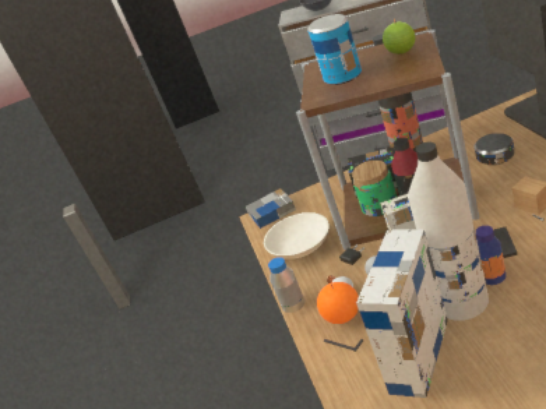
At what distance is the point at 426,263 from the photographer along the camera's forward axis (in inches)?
40.16

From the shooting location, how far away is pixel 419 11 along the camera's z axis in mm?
2723

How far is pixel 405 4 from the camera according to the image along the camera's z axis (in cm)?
271.3

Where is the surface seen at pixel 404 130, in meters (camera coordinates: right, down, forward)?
(0.291, -0.164, 1.493)

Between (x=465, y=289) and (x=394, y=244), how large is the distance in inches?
6.20

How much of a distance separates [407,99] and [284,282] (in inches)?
20.17

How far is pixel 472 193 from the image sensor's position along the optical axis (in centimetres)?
126.8

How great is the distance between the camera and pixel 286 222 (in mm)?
1464

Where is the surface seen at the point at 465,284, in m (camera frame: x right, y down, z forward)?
(0.305, 0.126, 1.060)

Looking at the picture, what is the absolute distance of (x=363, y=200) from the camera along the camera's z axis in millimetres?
1378

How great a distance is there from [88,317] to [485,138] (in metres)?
1.925

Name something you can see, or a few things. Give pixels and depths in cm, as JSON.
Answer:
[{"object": "box", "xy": [270, 208], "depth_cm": 153.2}, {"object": "bowl", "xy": [296, 235], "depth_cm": 145.4}, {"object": "can", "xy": [335, 49], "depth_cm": 121.2}]

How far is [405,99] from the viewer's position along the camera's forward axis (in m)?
1.459

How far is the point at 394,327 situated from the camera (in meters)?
0.934
